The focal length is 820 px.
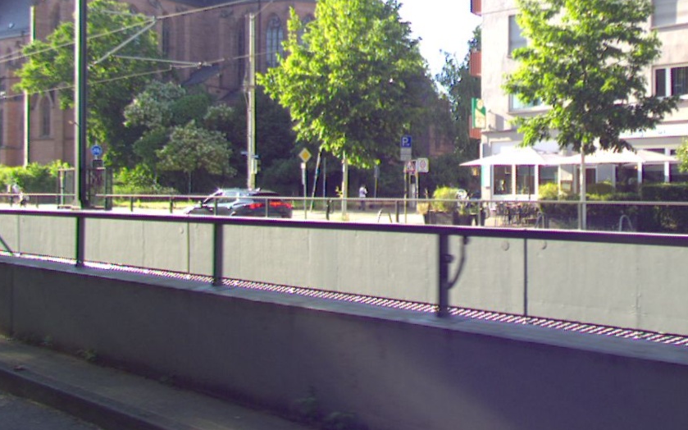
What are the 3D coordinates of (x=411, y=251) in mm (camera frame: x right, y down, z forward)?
(1238, 638, 14867)

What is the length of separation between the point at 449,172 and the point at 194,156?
1985 cm

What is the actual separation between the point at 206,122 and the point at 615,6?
45.5 m

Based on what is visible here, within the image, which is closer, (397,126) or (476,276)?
(476,276)

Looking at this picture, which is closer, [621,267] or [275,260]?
[621,267]

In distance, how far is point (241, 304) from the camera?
61.9 feet

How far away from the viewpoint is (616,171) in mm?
32220

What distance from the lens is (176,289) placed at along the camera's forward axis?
20779 millimetres

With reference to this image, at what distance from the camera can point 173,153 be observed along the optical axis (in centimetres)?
6190

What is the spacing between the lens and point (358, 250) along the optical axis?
15.8 metres

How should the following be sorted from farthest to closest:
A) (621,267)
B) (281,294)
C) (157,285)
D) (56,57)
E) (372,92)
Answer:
(56,57), (372,92), (157,285), (281,294), (621,267)

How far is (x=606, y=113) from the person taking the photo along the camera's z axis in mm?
20672

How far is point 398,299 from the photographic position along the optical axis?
49.8ft

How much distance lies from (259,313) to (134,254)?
5537 mm

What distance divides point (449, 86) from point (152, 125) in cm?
2367

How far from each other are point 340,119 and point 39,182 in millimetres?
50504

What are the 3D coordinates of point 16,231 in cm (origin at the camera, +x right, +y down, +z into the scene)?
(-1039, 45, 2780)

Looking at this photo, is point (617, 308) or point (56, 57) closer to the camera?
point (617, 308)

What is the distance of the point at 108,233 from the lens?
23356 millimetres

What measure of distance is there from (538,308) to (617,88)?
10.1 metres

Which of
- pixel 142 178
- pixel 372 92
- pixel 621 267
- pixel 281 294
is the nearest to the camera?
pixel 621 267

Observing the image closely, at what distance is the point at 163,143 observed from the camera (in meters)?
64.8

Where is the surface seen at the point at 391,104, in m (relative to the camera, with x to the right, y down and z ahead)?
(1.79, -3.94, 29.93)
